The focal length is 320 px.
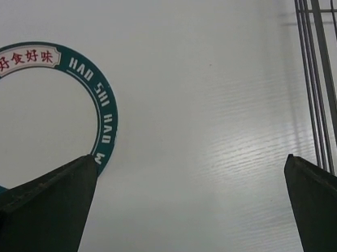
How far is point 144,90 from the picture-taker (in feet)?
1.16

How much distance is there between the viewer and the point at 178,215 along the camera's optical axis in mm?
325

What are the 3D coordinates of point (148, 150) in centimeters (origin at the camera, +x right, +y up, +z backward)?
(-2.1, -2.6, -34.0)

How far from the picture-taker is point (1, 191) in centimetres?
33.9

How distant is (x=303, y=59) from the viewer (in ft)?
1.15

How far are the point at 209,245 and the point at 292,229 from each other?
0.09 m

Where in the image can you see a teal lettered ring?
(103, 115)

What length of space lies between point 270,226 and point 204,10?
252 millimetres

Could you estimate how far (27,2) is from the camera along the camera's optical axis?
0.38m

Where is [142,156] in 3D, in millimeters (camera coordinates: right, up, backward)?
(-27, -32, -339)

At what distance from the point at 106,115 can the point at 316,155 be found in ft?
0.76

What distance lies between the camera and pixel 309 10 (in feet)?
1.18

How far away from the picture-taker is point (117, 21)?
1.221ft

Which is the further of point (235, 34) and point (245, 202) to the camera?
point (235, 34)

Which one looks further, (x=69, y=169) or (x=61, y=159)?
(x=61, y=159)

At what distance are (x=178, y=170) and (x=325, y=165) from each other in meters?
0.16

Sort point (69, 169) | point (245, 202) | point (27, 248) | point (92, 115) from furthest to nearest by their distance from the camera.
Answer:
point (92, 115)
point (245, 202)
point (69, 169)
point (27, 248)

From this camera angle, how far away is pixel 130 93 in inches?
13.92
